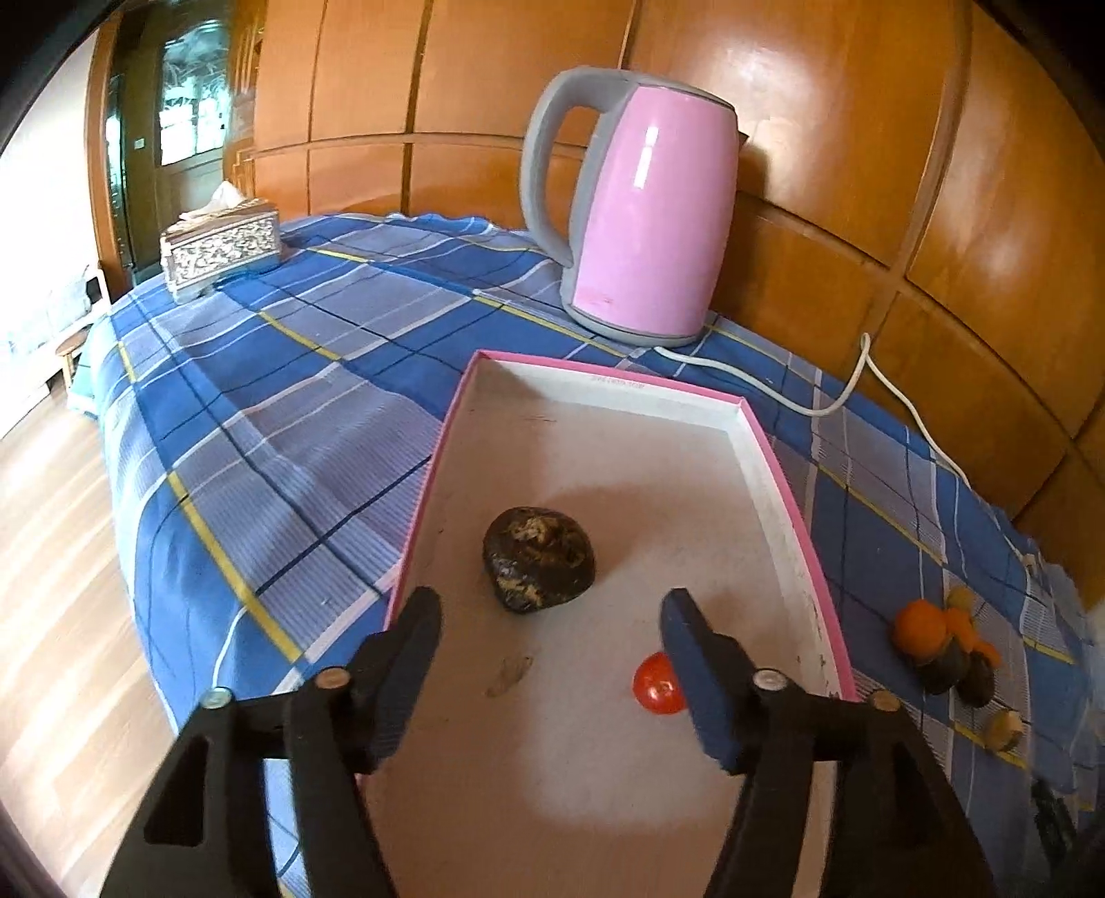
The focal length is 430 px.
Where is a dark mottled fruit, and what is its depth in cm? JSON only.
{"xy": [539, 560], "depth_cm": 16.5}
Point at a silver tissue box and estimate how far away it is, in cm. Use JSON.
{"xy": [222, 242], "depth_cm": 35.1}
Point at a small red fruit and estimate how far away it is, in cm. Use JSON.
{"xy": [657, 684], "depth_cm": 13.6}
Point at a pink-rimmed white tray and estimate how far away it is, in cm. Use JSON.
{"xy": [775, 479], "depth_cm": 22.4}
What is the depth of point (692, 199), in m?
0.27
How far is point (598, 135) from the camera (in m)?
0.26
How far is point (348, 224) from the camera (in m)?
0.59
